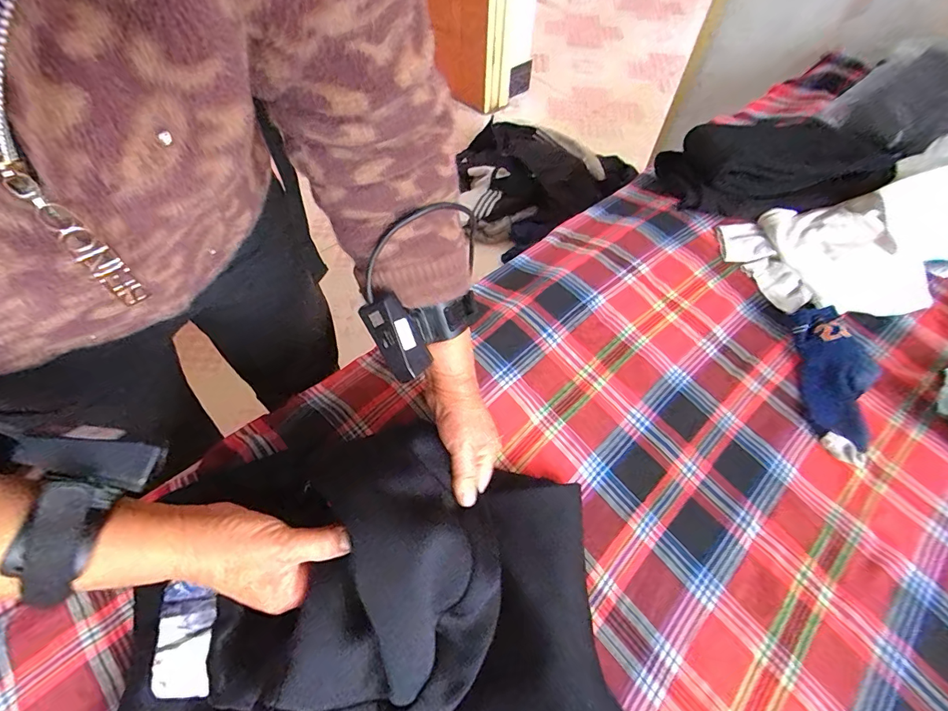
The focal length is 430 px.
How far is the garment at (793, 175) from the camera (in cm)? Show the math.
Opposite edges: (655, 173), (904, 156)
Physical size: about 39.5 cm
Size in the image = sqrt((904 - 655)^2 + (173 - 156)^2) = 250 px
Distance from the camera = focal length * physical size / size in the image = 430 * 39.5 / 250 = 67.9 cm
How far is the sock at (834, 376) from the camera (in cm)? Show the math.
Opposite edges: (832, 307), (848, 463)
Physical size: about 18.9 cm
Size in the image = sqrt((848 - 832)^2 + (463 - 307)^2) = 157 px
Distance from the camera = focal length * physical size / size in the image = 430 * 18.9 / 157 = 51.8 cm
